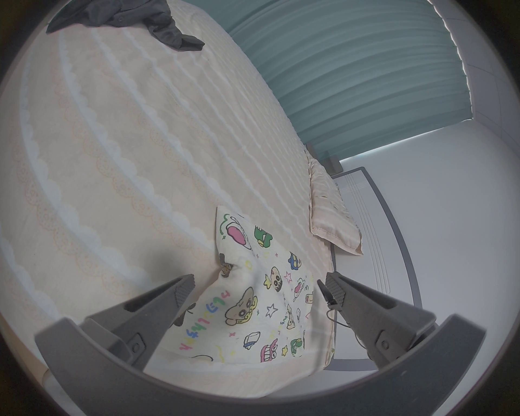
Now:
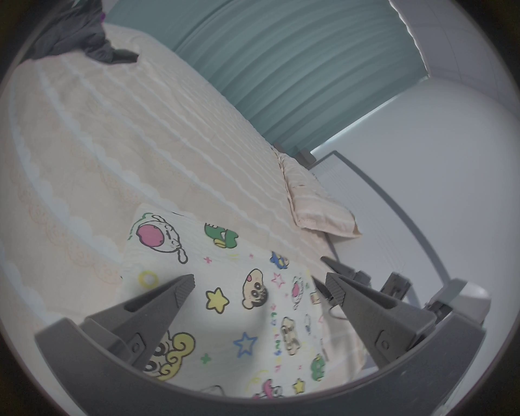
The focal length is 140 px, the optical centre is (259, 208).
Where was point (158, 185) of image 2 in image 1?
[230, 191]
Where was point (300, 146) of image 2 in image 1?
[331, 152]
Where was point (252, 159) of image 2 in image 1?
[288, 165]
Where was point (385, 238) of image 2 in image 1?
[382, 264]
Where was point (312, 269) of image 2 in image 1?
[313, 272]
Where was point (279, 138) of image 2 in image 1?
[313, 139]
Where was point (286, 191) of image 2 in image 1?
[309, 199]
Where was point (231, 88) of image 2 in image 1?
[278, 80]
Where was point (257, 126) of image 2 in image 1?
[295, 123]
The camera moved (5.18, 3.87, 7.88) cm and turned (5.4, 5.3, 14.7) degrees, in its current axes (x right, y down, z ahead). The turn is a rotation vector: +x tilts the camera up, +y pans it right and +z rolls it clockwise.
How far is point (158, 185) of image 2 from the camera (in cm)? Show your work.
Match in image 1: (230, 191)
Lens distortion: too large to triangulate
Estimated depth ≈ 15.1 cm
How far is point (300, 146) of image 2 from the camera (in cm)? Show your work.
Match in image 1: (331, 152)
Lens distortion: too large to triangulate
Estimated depth ≈ 152.9 cm
